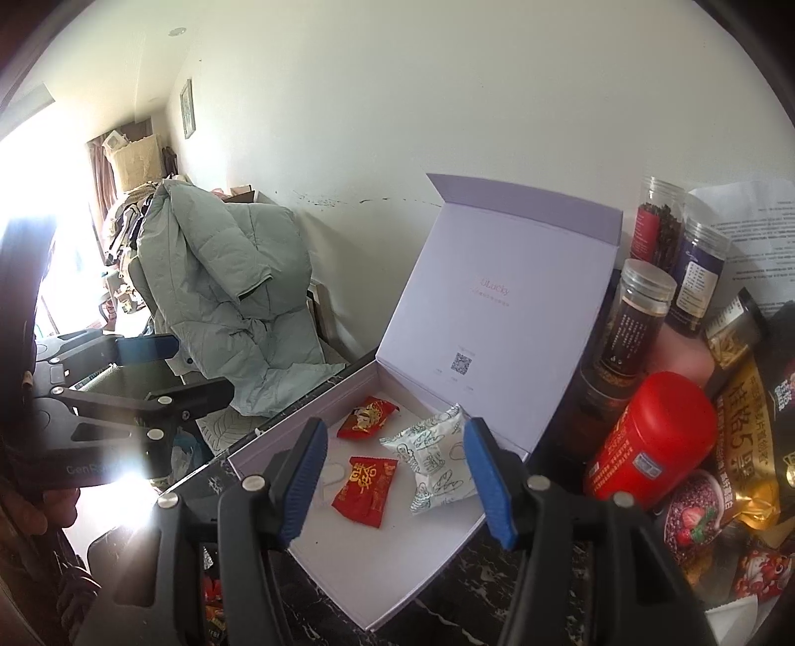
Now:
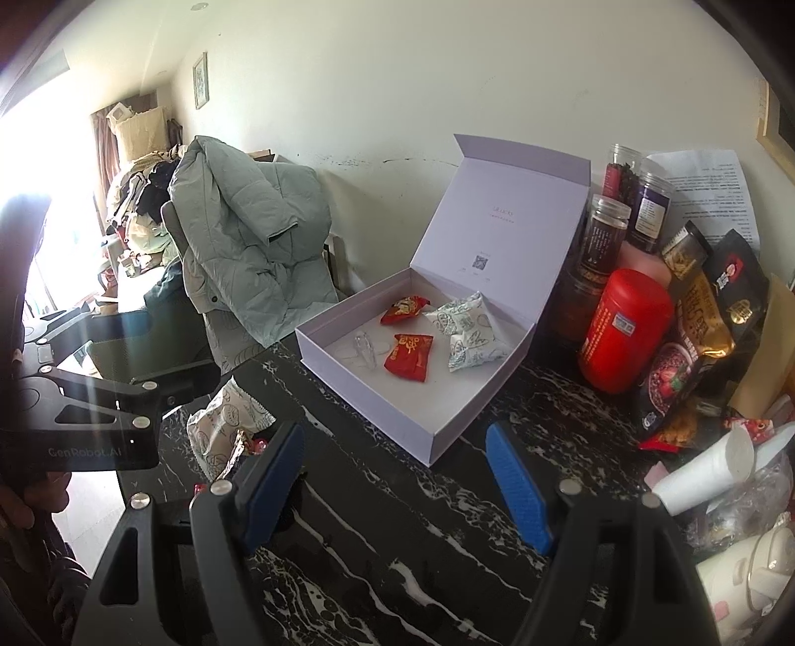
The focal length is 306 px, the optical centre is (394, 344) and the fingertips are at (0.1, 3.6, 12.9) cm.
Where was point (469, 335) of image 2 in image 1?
[435, 480]
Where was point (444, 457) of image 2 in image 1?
[391, 623]
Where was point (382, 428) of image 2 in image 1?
[322, 588]
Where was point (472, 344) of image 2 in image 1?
[439, 490]
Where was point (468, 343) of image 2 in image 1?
[433, 490]
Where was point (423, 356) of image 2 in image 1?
[380, 494]
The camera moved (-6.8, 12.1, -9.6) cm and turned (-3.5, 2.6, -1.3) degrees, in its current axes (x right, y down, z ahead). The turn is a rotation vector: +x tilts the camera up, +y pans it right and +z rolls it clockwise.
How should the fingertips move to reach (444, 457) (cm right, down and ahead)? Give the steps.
Same point in image 1: (391, 623)
Lens distortion: too large to triangulate
Estimated depth ≈ 30.0 cm
Right of the camera ≈ 5.2 cm
Down from the camera ≈ 11.8 cm
From the fingertips = (right, down, depth) - fingertips = (5.2, 11.8, 30.0) - (0.1, 3.6, 12.9) = (5.1, 8.2, 17.1) cm
Would closing now pinch that exact spot? no
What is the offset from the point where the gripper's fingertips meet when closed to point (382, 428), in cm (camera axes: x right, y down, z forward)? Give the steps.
Same point in image 1: (322, 588)
Lens distortion: too large to triangulate
Estimated depth ≈ 32.2 cm
Right of the camera ≈ -1.3 cm
Down from the camera ≈ 9.1 cm
From the fingertips = (right, down, depth) - fingertips = (-1.3, 9.1, 32.2) - (0.1, 3.6, 12.9) = (-1.4, 5.5, 19.3) cm
Would closing now pinch that exact spot? no
